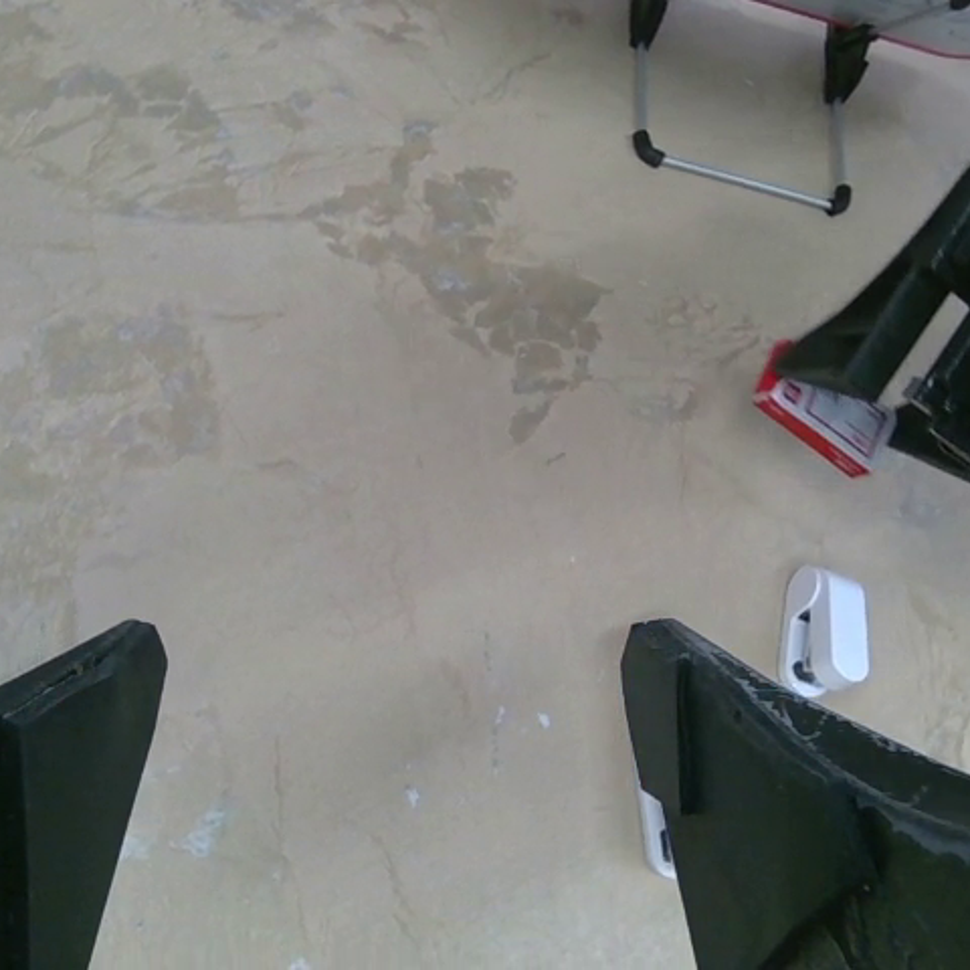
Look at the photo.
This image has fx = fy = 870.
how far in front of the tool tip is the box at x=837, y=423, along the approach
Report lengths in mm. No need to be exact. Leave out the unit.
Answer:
232
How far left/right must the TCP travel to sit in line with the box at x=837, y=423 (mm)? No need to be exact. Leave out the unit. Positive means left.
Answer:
-200
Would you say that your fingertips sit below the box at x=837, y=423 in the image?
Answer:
yes
